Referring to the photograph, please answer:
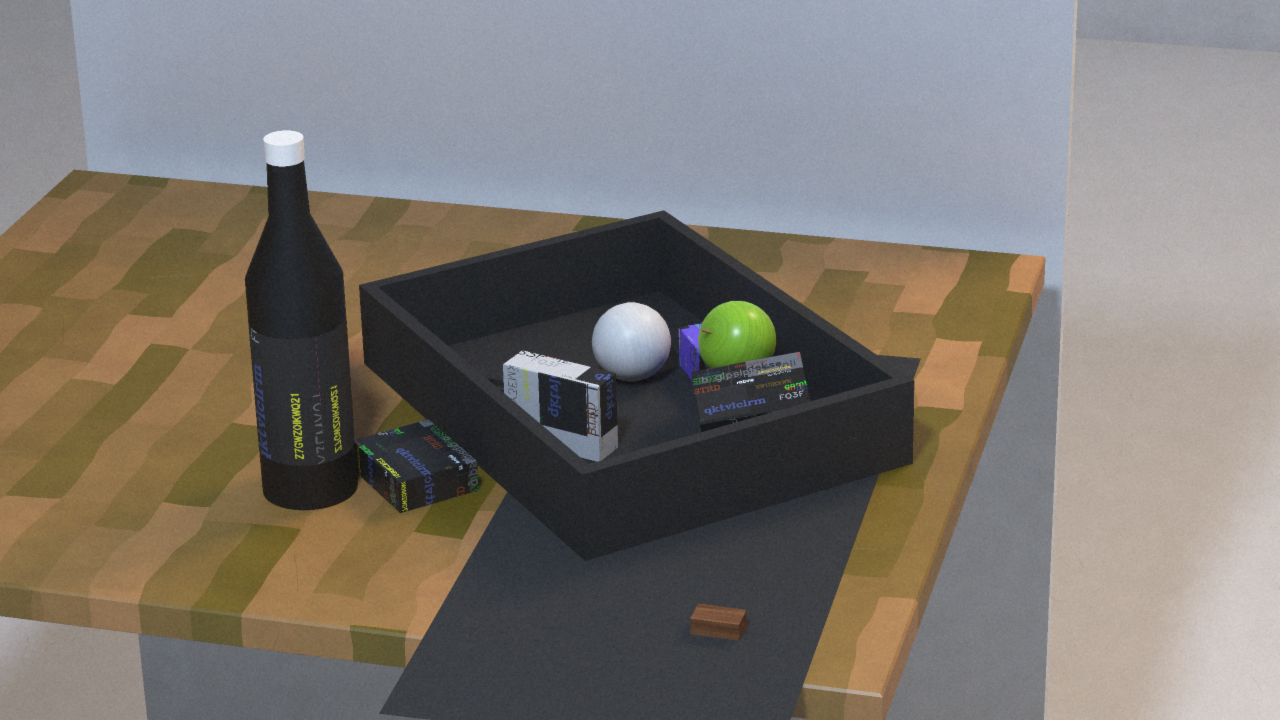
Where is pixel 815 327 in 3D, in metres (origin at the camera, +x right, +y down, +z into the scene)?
(0.145, -0.027, 2.570)

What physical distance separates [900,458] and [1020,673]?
2.283 feet

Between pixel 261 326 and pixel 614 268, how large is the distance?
0.463m

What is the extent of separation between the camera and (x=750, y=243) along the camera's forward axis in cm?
290.3

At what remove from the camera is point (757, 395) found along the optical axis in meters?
2.475

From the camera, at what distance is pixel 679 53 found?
293.3 centimetres

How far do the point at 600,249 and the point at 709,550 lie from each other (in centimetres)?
44.9

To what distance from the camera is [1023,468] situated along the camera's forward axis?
3.028 m

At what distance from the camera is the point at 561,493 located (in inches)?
93.95

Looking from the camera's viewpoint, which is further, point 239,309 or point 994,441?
point 994,441

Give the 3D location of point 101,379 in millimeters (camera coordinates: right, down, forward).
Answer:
(-462, 17, 2676)

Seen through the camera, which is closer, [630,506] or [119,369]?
[630,506]

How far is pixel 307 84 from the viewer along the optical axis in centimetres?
305.2

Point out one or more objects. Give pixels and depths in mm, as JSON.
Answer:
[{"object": "box", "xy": [566, 401], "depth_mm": 2505}]

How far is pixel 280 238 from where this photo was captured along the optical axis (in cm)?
237.6

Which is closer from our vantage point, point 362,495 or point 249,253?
point 362,495

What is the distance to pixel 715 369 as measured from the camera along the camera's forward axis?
2.506m

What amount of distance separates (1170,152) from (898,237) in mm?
2263
